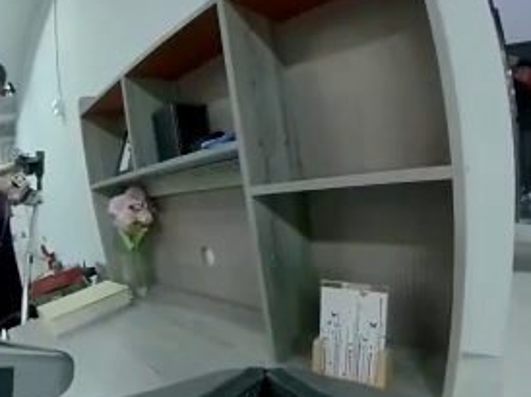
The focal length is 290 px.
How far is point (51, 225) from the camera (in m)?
2.386
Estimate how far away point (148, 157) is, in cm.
59.1
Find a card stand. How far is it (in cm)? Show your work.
Pixel: (353, 332)
Opposite edges: (319, 329), (387, 337)
Size in pixels = √((387 − 319)² + (337 − 329)²) = 68 px
Real size ≈ 9.0 cm
Distance from the camera = focal length × real size ÷ size in pixels = 290 × 9.0 ÷ 68 = 38.4 cm
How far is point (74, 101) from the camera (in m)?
1.302
